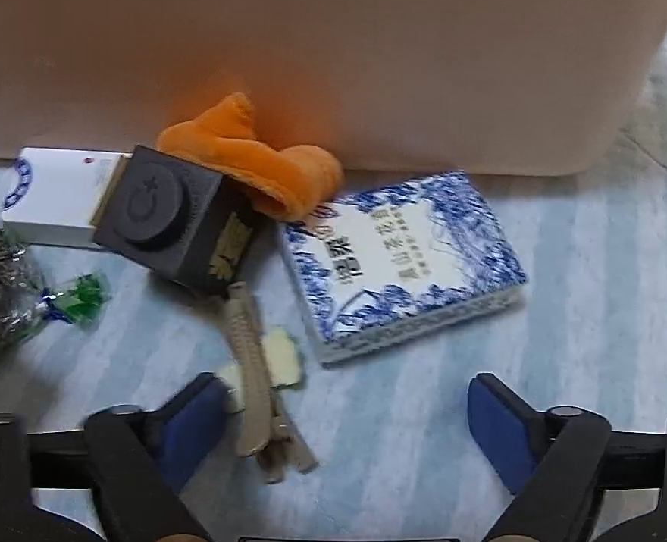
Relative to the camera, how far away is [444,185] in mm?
177

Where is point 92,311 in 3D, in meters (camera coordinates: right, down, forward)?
(-0.079, 0.014, 0.174)

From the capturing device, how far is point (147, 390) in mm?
160

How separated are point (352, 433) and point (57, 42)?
14.5 cm

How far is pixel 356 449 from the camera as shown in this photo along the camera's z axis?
15.2 centimetres

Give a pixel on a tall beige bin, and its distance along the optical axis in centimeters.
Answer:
(292, 26), 14.0 centimeters

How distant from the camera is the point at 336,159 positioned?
0.173 m

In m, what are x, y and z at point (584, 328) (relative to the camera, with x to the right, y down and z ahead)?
(0.079, 0.019, 0.168)

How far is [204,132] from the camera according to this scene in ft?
0.514

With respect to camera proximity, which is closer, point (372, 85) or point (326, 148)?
point (372, 85)

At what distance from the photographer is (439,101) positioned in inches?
6.34

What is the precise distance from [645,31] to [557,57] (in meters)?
0.029

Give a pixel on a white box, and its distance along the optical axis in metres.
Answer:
(57,194), 0.182 metres

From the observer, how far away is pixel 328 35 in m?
0.142

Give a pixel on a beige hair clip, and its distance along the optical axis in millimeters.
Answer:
(257, 374), 159 millimeters

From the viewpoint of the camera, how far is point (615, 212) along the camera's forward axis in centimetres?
19.1

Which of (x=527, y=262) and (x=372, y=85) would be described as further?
(x=527, y=262)

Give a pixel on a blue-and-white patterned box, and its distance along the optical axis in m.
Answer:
(400, 254), 0.161 m

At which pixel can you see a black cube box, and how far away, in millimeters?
(181,226), 148 millimeters

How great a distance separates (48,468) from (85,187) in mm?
123

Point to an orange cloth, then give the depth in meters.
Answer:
(257, 162), 0.152 meters

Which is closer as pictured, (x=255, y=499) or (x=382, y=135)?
(x=255, y=499)

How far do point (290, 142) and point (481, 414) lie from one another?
10.3 centimetres
